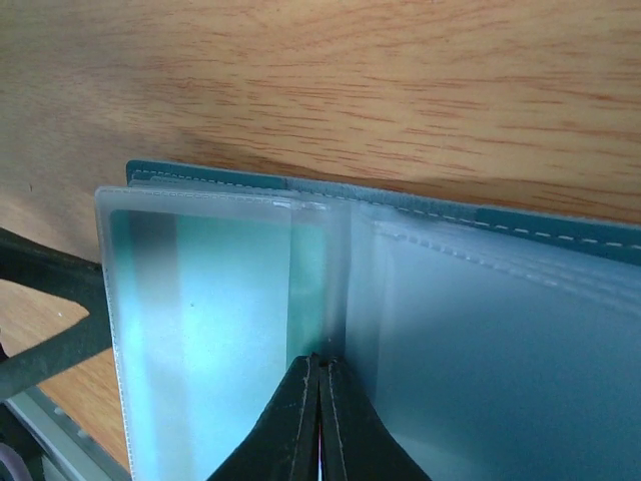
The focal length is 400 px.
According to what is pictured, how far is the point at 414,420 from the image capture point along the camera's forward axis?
81 mm

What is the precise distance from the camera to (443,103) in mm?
70

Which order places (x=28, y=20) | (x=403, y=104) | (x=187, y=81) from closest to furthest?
(x=403, y=104) → (x=187, y=81) → (x=28, y=20)

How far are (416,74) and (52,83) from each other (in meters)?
0.141

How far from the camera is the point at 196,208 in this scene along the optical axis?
3.78 inches

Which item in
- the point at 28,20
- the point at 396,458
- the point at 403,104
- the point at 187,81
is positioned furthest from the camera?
the point at 28,20

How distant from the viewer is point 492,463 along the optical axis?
0.074 meters

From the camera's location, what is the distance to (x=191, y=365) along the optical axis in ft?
0.360

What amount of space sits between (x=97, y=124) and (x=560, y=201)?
139 millimetres

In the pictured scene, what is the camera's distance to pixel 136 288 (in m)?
0.107

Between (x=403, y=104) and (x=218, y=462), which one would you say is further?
(x=218, y=462)

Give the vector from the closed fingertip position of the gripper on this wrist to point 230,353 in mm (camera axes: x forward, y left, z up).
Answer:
(7, 23, 4)

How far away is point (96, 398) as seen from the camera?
18.7 centimetres

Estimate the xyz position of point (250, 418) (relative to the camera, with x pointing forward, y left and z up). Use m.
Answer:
(0.106, 0.018, -0.049)

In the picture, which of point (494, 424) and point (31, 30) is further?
point (31, 30)

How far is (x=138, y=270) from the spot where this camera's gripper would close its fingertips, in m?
0.056

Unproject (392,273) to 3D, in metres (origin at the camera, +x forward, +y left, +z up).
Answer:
(0.076, -0.014, -0.007)

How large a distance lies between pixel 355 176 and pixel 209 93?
4.7 cm

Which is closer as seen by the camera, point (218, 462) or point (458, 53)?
point (458, 53)

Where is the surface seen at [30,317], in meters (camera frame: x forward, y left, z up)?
(0.213, 0.157, -0.043)

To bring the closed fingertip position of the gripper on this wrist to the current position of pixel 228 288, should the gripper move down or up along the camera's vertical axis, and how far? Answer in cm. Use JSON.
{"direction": "up", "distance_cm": 2.1}

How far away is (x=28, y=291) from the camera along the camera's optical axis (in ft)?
0.678

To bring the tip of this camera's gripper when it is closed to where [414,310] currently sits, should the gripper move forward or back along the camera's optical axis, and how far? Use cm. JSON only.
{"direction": "back", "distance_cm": 2.1}

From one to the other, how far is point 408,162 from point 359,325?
0.035 m

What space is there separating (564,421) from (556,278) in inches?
0.97

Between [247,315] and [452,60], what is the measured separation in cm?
7.0

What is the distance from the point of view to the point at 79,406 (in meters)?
0.202
